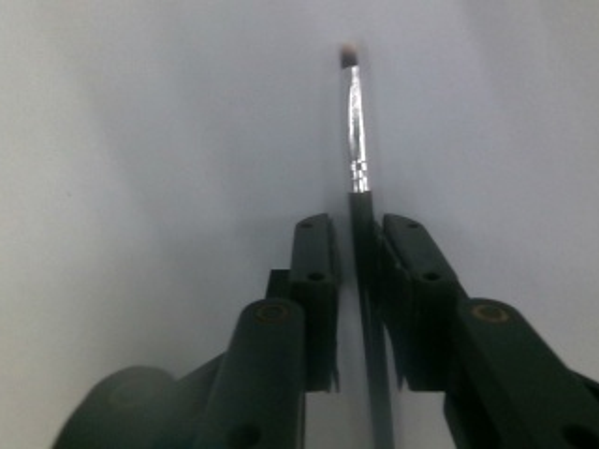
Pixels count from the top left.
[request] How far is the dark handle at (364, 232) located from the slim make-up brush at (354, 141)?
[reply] About 2 cm.
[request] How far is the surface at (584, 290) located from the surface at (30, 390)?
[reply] About 16 cm.
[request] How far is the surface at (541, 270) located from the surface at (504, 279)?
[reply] About 1 cm.
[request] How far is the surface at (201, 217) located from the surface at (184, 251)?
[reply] About 1 cm.
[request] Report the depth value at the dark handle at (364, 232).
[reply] Its depth is about 10 cm.
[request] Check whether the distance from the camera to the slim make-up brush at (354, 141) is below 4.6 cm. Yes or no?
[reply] No.
